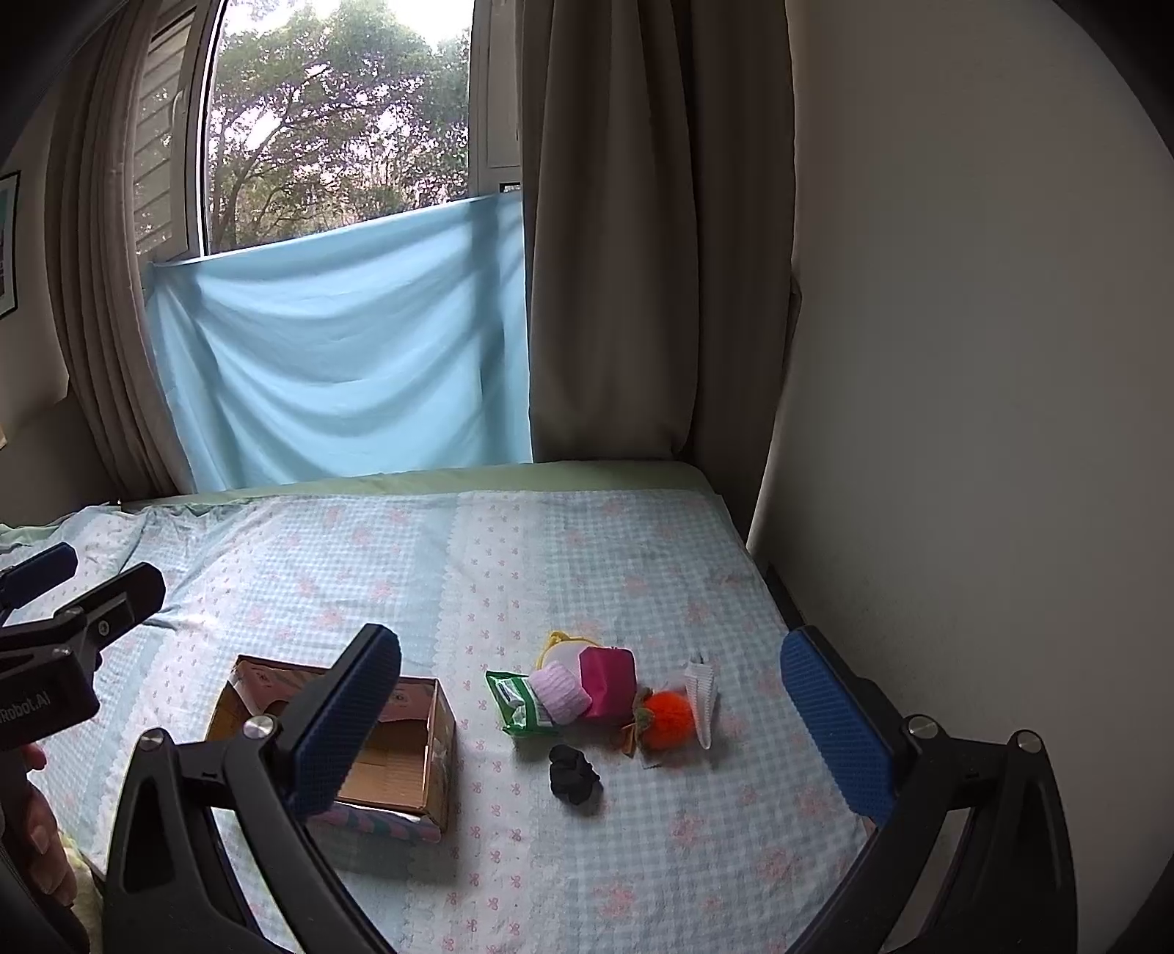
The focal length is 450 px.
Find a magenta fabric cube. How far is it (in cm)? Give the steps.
Position in the image: (607, 683)
Edges: (582, 687), (637, 684)
Apparent size = √((637 − 582)² + (687 − 684)²) = 55 px
Physical size ≈ 6.9 cm
Depth = focal length × physical size ÷ apparent size = 450 × 6.9 ÷ 55 = 56.5 cm
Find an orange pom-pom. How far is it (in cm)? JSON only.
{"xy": [666, 720], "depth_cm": 47.6}
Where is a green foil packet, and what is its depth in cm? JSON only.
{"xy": [523, 705], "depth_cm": 50.5}
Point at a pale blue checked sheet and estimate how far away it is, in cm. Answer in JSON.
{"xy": [661, 845], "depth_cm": 38.7}
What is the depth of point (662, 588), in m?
0.72
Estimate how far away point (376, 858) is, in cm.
35.4
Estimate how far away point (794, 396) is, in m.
0.87
